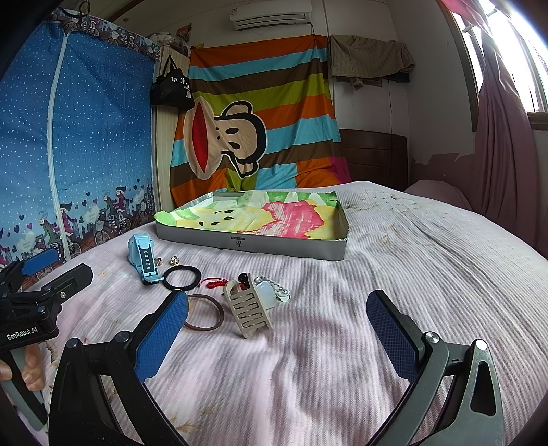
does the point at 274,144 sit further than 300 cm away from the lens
Nope
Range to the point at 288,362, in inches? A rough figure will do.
6 in
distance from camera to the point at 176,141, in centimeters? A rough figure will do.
137 cm
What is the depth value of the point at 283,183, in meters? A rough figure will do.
1.36 m
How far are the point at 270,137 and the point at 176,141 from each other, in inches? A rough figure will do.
29 in
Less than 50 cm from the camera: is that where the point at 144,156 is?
Nope
